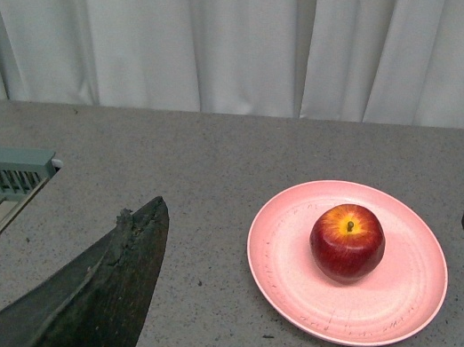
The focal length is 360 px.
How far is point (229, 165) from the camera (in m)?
0.573
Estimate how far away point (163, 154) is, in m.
0.590
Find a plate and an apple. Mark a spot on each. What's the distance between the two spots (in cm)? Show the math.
Plate: at (396, 289), depth ≈ 39.3 cm
Apple: at (348, 242), depth ≈ 36.1 cm
Offset across the image ≈ 8.6 cm
Depth offset = 39.3 - 36.1 = 3.2 cm
Straight-line distance = √(offset across the image² + depth offset²) = √(8.6² + 3.2²) = 9.2 cm
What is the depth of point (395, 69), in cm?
64.0
